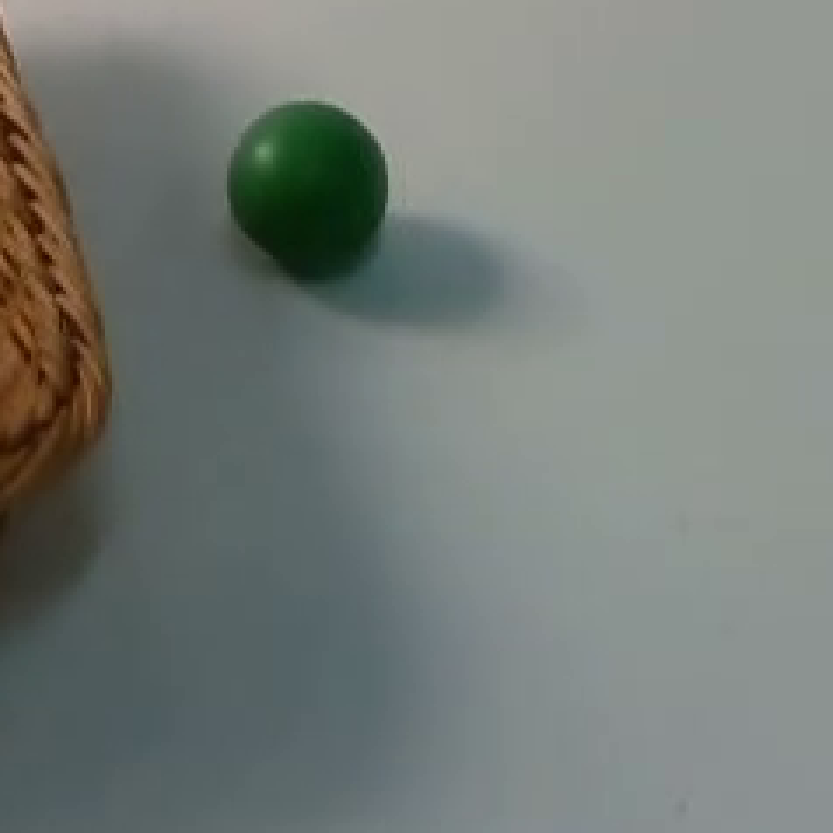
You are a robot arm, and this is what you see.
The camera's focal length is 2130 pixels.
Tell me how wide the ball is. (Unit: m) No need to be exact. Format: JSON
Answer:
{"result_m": 0.05}
